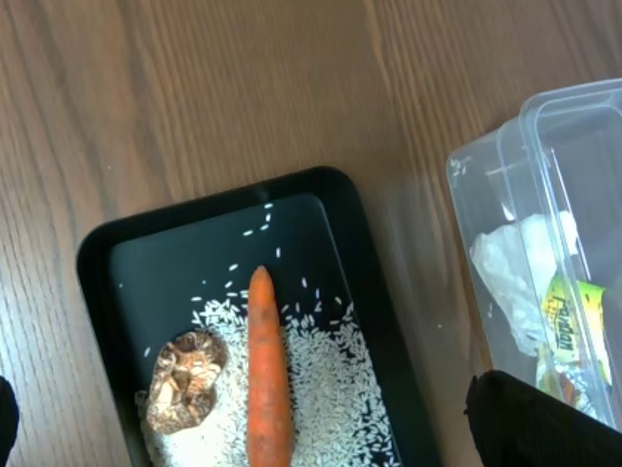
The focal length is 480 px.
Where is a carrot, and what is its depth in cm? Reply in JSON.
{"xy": [268, 389], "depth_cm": 30.9}
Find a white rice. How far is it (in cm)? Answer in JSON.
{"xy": [340, 421], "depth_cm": 33.9}
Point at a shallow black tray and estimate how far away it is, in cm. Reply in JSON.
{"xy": [157, 257], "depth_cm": 32.4}
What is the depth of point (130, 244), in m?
0.32
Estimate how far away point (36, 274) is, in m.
0.31
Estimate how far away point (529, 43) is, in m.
0.42
